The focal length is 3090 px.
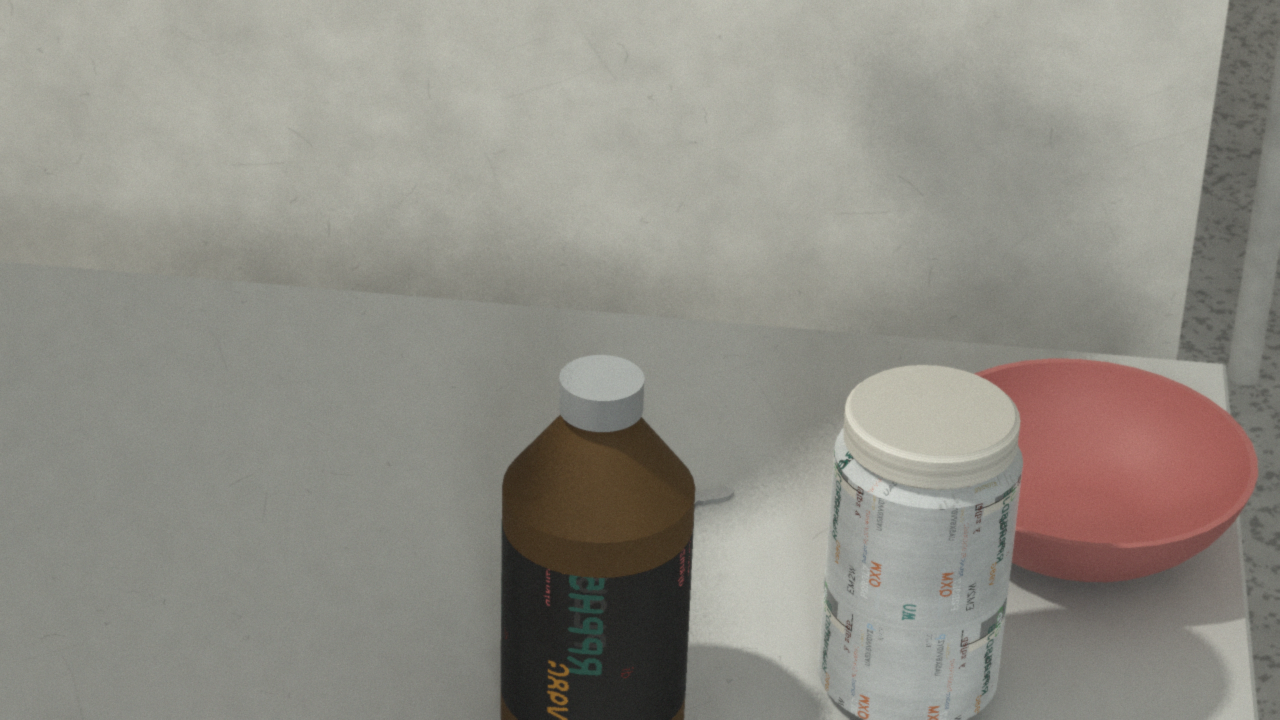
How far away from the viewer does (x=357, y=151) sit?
1726mm

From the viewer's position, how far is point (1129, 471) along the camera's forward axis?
4.284 feet

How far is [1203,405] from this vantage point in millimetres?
1292

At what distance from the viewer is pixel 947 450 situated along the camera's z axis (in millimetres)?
1102

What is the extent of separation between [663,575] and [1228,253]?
193.7 cm

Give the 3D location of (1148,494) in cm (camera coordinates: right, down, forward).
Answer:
(21.3, 5.6, 129.7)

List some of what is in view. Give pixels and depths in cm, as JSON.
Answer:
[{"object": "jar", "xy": [920, 545], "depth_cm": 111.5}, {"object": "bowl", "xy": [1120, 469], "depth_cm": 130.8}]

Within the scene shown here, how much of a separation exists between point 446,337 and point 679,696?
0.983ft

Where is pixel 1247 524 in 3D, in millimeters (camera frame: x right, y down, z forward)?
(506, 137, 2572)

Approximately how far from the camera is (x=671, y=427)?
1.34 metres

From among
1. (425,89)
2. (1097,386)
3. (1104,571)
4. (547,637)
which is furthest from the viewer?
(425,89)

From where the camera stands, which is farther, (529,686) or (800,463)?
(800,463)

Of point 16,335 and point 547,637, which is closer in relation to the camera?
point 547,637

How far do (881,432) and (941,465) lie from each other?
0.085 ft

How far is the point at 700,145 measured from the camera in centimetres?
170.0

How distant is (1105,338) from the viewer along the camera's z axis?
1737mm

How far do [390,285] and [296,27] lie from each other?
0.17 m

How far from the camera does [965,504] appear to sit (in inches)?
43.62
